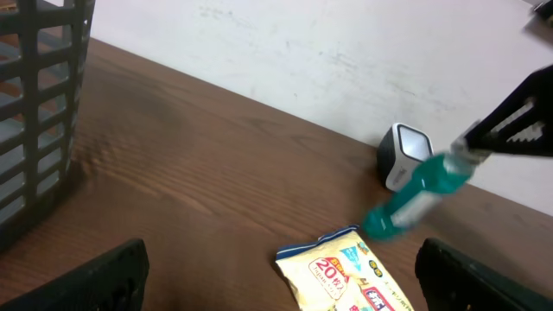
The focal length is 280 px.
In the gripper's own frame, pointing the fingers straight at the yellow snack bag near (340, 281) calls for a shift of 5.8 cm to the right and 14.4 cm down.
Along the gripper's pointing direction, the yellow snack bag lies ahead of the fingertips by 10.9 cm.
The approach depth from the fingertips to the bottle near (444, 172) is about 16.6 cm.
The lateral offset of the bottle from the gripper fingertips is 16.2 cm to the right.
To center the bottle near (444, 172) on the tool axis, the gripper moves 16.2 cm to the right and 6.1 cm down.
